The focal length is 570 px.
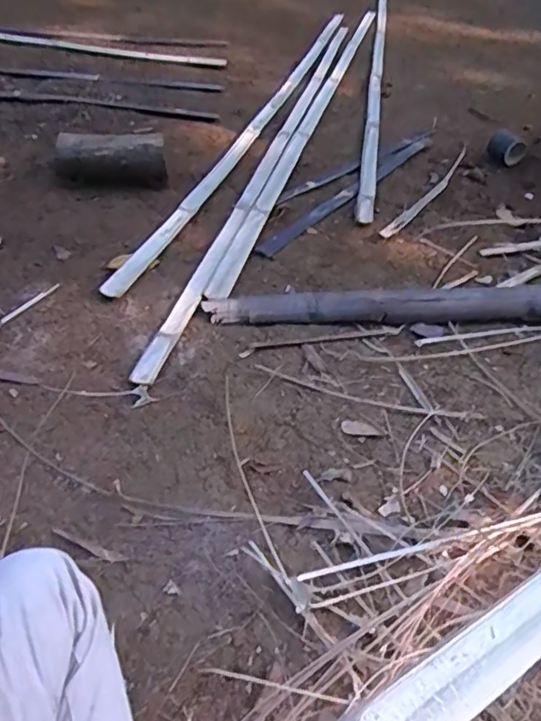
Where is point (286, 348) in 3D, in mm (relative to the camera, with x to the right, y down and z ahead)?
(32, -25, 1152)

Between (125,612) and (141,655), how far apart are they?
0.06 metres

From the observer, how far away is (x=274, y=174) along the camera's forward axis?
1.69m

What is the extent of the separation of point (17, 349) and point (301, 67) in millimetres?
1832

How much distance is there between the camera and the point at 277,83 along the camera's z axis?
7.227 ft

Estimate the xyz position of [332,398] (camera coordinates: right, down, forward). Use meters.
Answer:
(0.115, 0.071, 1.058)

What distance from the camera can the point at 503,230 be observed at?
1.57 metres

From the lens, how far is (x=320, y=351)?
1.15 m

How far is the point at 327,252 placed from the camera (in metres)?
1.43

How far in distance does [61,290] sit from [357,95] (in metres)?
1.53

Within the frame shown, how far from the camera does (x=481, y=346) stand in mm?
1192

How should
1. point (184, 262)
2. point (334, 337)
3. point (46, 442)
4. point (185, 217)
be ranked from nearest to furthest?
1. point (46, 442)
2. point (334, 337)
3. point (184, 262)
4. point (185, 217)

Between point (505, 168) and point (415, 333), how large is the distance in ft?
3.32

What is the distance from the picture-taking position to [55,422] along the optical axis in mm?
966

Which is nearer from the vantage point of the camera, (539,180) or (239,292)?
(239,292)

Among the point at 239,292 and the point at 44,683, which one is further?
the point at 239,292

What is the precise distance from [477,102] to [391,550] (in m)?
2.05

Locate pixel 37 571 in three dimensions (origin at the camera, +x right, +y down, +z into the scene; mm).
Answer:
(-216, 195, 525)

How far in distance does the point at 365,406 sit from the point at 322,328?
23.5cm

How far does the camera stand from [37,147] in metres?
1.77

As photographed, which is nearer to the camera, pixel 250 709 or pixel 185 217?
pixel 250 709

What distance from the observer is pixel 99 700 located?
1.621 ft

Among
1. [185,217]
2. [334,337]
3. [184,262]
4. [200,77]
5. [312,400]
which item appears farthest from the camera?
[200,77]
